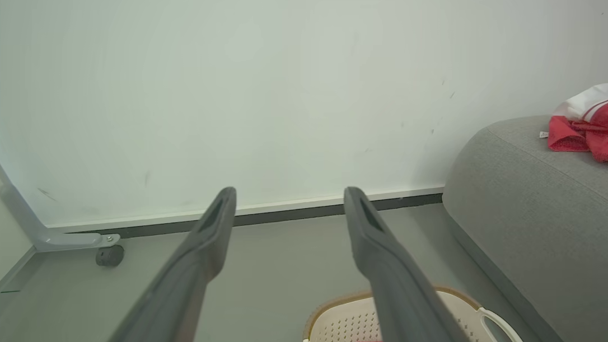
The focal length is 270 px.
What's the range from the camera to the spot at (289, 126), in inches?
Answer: Maybe 26.9 in.
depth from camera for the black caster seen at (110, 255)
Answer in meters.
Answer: I'd estimate 0.642 m.
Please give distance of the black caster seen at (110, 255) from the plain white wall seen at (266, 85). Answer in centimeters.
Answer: Around 57.6 cm.
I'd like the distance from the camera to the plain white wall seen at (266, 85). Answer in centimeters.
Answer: The camera is 62.3 cm from the plain white wall seen at (266, 85).
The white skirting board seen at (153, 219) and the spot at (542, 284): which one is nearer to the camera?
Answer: The spot at (542, 284) is the nearer one.
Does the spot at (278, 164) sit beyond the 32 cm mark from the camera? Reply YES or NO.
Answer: YES
